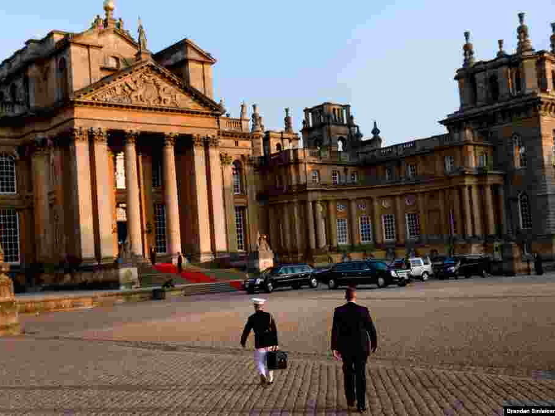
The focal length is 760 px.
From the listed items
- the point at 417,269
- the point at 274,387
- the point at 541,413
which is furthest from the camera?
the point at 417,269

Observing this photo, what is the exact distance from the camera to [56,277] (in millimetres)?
49742

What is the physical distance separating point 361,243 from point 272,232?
28.4ft

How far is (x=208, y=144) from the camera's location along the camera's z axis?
53.9 m

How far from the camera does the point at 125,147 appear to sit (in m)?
49.8

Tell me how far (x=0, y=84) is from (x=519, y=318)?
47613 millimetres

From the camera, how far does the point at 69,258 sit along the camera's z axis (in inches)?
1958

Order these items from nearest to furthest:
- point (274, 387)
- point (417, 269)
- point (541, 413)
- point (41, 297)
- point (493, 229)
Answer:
point (541, 413) → point (274, 387) → point (41, 297) → point (417, 269) → point (493, 229)

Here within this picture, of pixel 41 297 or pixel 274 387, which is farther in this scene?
pixel 41 297

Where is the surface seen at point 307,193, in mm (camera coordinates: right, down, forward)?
(2812, -1294, 70537)

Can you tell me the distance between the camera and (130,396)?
12.1 m

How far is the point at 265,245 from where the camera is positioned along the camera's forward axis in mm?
50120

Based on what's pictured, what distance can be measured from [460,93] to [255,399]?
66151mm

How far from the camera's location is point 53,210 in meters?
51.8

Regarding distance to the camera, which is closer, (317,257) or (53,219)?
(53,219)

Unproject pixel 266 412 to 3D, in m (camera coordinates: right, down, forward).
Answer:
(-0.15, 2.81, 10.49)

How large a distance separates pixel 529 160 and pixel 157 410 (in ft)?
203

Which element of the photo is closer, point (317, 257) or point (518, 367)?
point (518, 367)

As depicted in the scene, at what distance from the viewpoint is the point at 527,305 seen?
77.9 feet

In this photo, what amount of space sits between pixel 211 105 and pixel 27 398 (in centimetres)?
4259

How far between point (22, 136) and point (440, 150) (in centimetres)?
3703

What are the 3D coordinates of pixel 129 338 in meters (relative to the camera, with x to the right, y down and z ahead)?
(-4.11, 3.63, 21.13)

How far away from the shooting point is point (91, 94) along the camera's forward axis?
48272 millimetres
